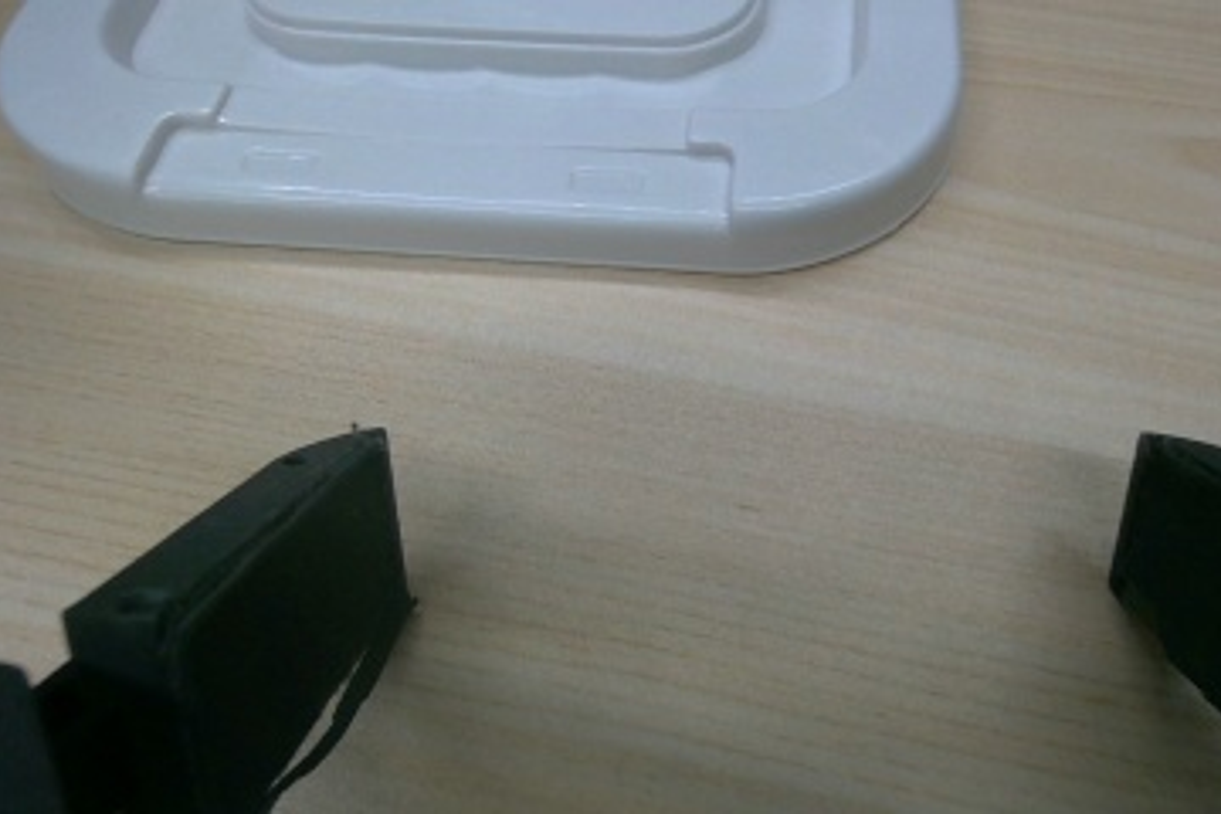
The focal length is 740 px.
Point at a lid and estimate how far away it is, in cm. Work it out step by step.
Position in the image: (483, 154)
Opposite edges: (22, 137), (951, 137)
Apparent size = 951 − 22 = 929 px
Physical size ≈ 15.0 cm
Depth = focal length × physical size / apparent size = 740 × 15.0 / 929 = 11.9 cm
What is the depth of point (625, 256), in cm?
11.8
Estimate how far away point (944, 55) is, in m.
0.127
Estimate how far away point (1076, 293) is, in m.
0.119
